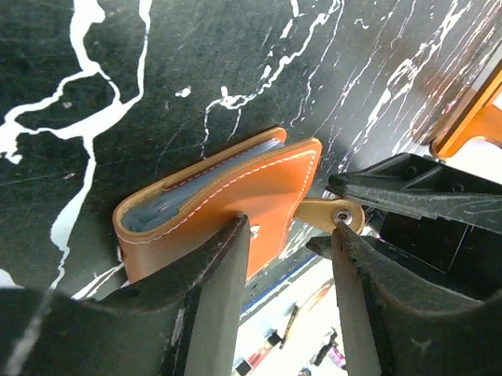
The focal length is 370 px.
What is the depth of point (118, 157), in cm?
9.5
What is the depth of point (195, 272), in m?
0.09
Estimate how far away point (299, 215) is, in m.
0.18
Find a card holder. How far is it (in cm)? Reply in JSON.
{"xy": [259, 178], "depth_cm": 13.2}
